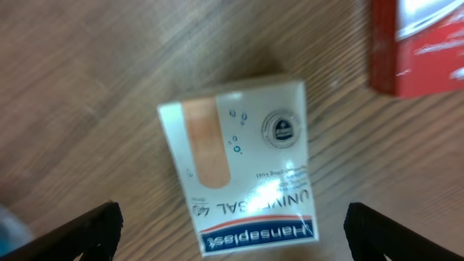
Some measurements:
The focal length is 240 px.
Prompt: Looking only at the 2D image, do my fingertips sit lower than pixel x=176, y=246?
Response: No.

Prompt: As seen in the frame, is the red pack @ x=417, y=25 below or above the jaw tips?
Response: The red pack @ x=417, y=25 appears above the jaw tips in the frame.

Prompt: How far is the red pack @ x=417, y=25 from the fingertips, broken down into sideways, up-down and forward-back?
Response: For the tool tip to get to the red pack @ x=417, y=25, move it 9.7 cm to the right, 7.0 cm up and 6.1 cm forward.

